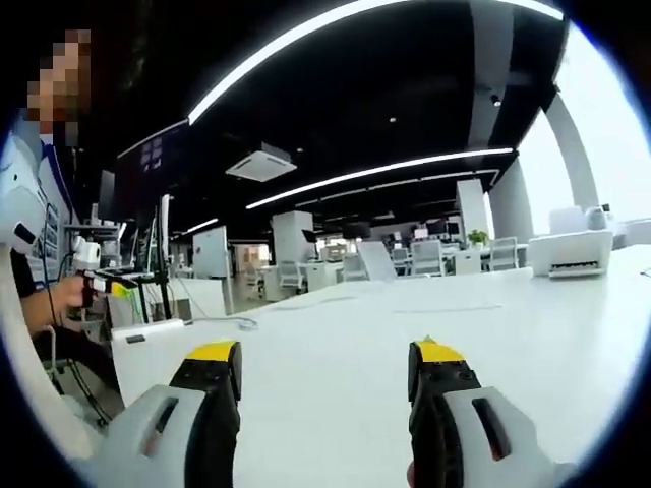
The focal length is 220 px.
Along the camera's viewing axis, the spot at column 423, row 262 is 2.9 m out.
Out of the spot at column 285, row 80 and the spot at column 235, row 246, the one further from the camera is the spot at column 235, row 246.
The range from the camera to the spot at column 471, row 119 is 2.3 m.
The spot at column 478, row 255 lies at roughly 2.5 m from the camera.
